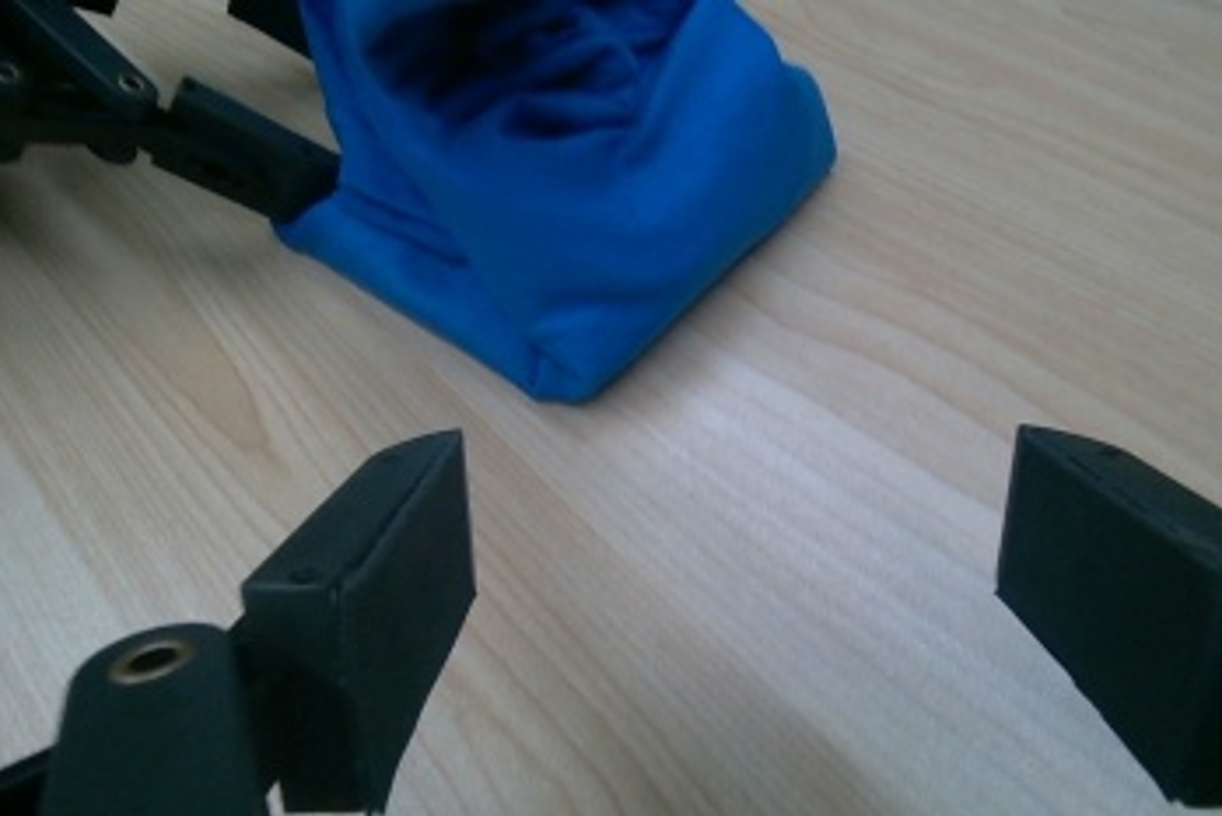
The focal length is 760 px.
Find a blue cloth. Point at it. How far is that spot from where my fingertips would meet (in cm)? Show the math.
Where the fingertips would meet: at (724, 464), depth ≈ 11.2 cm
Blue cloth: at (586, 138), depth ≈ 16.0 cm
Forward = object depth - fingertip depth = 16.0 - 11.2 = 4.8 cm
Right of the fingertips ≈ -2.5 cm
Down from the fingertips ≈ -6.6 cm
Straight-line distance = √(forward² + right² + down²) = √(4.8² + (-2.5)² + (-6.6)²) = 8.5 cm
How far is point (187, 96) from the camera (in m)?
0.17
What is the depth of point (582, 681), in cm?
13.6
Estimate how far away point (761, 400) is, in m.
0.17
